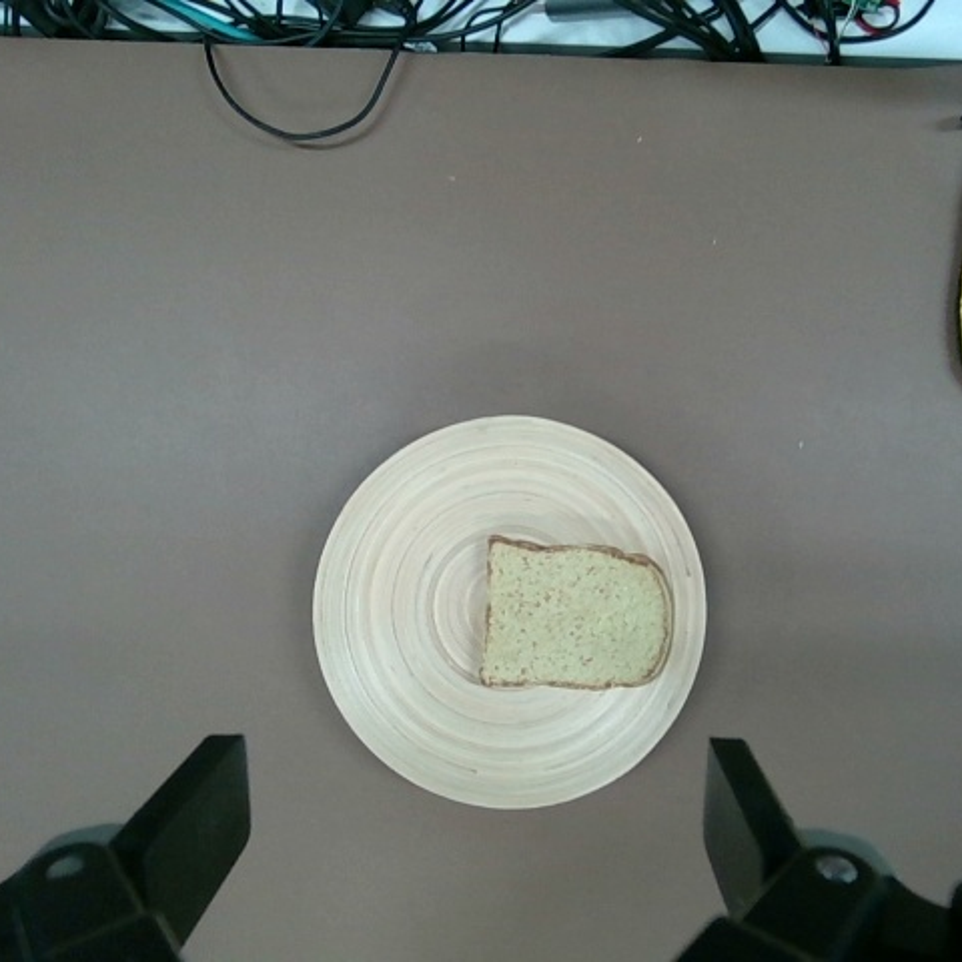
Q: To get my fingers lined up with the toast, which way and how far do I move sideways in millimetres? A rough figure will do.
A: right by 49 millimetres
